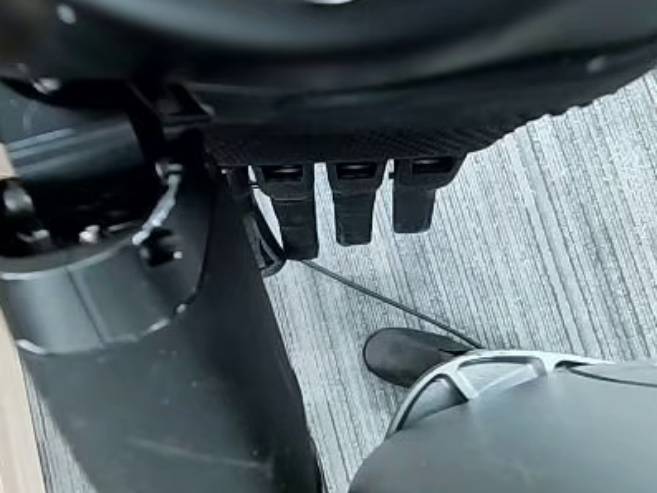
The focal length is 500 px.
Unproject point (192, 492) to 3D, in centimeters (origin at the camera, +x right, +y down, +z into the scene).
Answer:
(-2.0, 3.7, 7.1)

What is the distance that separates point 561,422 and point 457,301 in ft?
1.569

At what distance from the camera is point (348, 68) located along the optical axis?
0.053m

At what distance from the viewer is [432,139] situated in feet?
0.245

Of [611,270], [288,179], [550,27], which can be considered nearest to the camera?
[550,27]

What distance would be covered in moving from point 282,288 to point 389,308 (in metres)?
0.132

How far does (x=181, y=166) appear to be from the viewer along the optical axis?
59 millimetres

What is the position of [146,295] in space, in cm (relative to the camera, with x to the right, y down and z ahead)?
(-2.1, 0.6, 5.6)

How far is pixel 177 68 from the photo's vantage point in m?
0.051

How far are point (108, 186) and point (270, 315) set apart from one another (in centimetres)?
3.0

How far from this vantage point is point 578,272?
559 mm

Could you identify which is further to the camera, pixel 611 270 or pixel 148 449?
pixel 611 270

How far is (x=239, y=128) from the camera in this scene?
0.064m

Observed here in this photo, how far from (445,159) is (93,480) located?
0.269 ft

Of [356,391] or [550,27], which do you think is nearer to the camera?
[550,27]

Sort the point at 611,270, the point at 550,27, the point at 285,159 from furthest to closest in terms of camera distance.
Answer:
1. the point at 611,270
2. the point at 285,159
3. the point at 550,27

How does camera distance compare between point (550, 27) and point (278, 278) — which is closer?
point (550, 27)

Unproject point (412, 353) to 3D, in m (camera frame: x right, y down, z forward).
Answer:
(0.094, 0.121, 0.560)

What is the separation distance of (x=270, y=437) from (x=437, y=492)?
4.4 centimetres

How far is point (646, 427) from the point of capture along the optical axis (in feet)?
0.324

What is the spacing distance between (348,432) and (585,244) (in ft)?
1.099

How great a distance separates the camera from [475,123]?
69mm

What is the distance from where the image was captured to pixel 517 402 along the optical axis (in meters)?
0.114
